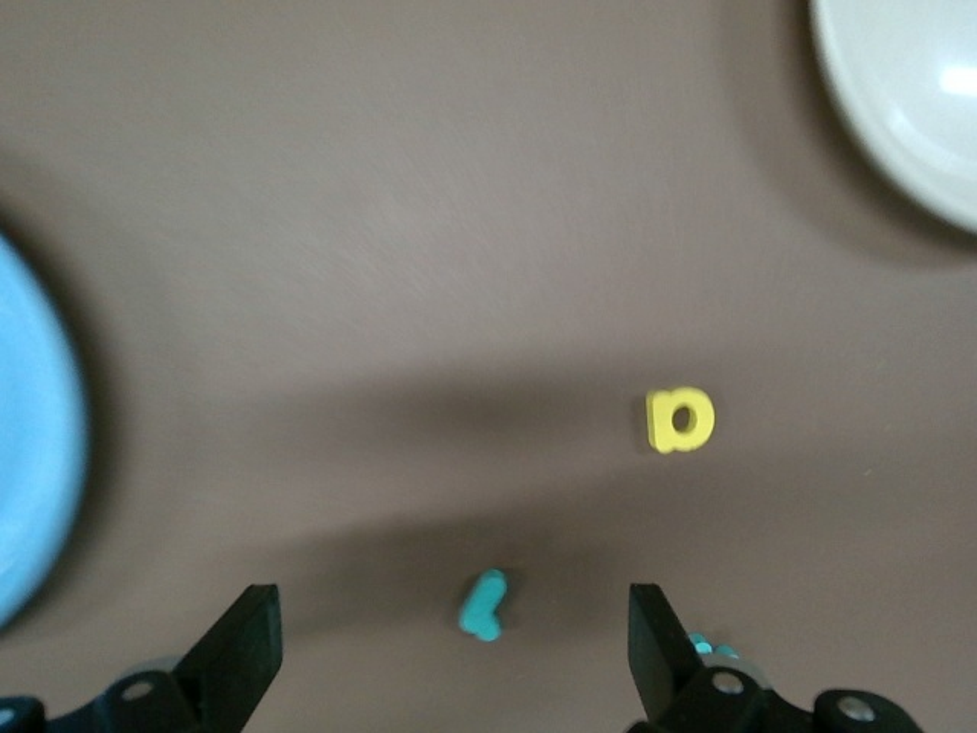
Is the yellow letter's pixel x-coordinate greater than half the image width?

yes

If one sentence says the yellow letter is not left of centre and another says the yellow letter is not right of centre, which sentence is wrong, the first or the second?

the second

